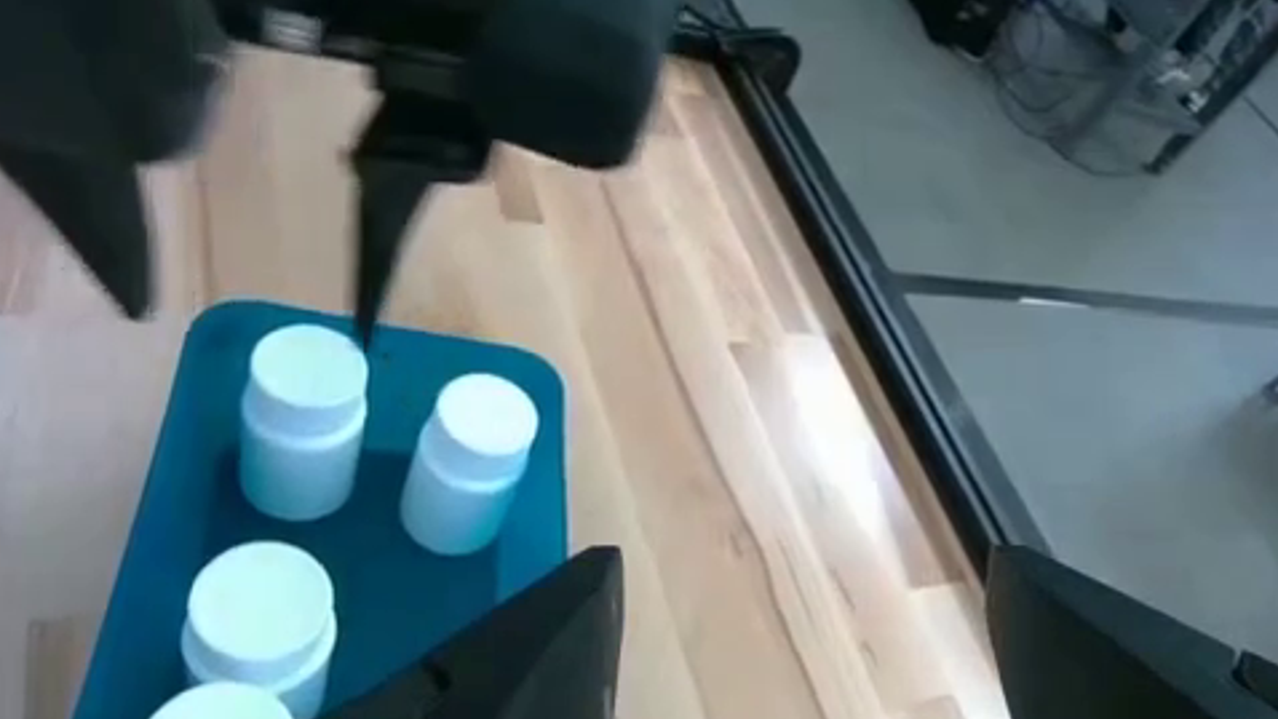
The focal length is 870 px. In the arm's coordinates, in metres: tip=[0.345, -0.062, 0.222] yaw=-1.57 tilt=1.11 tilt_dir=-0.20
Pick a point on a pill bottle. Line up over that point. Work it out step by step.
Pill bottle: pixel (258, 637)
Where the gripper would land: below the picture
Gap right in the picture: about -0.088 m
Gap up in the picture: about 0.055 m
Picture right, in the arm's axes = (cos(yaw), sin(yaw)) = (cos(-1.57), sin(-1.57)) = (0.001, -1.000)
Picture up, in the arm's axes = (-sin(yaw), cos(yaw)) = (1.000, 0.001)
Move = gap right * picture right + gap up * picture up = -0.088 * (0.001, -1.000) + 0.055 * (1.000, 0.001) = (0.055, 0.088) m
Target = tip + move = (0.345, -0.062) + (0.055, 0.088) = (0.400, 0.026) m
Length of the move = sqrt(0.055^2 + 0.088^2) = 0.104 m
Lined up before the move (within 0.02 m)? 0.104 >= 0.02, so no
